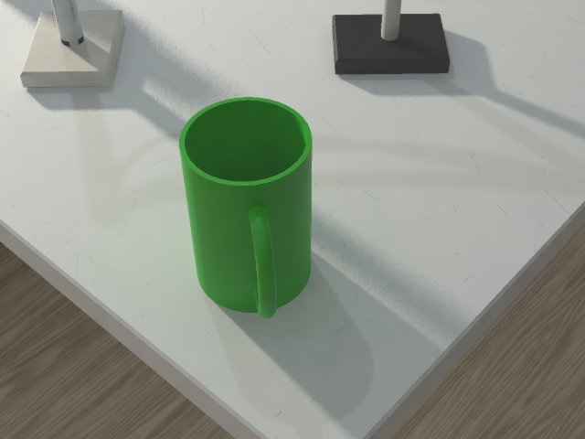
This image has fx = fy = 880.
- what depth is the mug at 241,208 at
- 470 millimeters from the camera.
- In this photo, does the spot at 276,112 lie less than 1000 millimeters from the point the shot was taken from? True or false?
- True
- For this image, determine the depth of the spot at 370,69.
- Its depth is about 691 millimeters.
